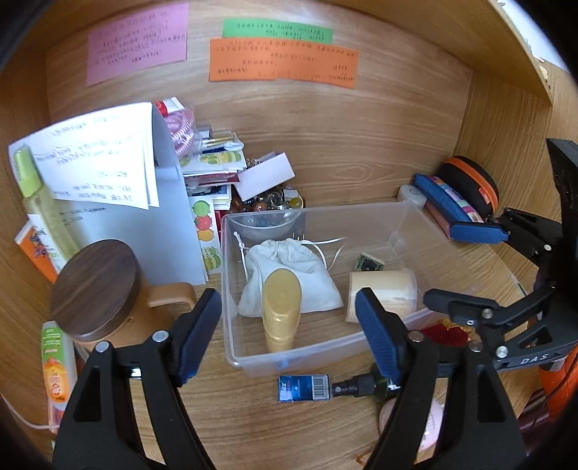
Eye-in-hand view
### Which is nearer to the camera, would you say: the spot at pixel <401, 192> or the yellow-capped bottle near <281, 312>? Answer in a sentence.
That's the yellow-capped bottle near <281, 312>.

### distance from camera to the soft white drawstring pouch near <318, 284>? In centimetres, please. No need to be exact. Answer in a sentence.
It's 22 centimeters away.

### closer to camera: the small dark dropper bottle near <361, 387> or the wooden desk near <343, 152>? Answer in a sentence.
The small dark dropper bottle sits closer.

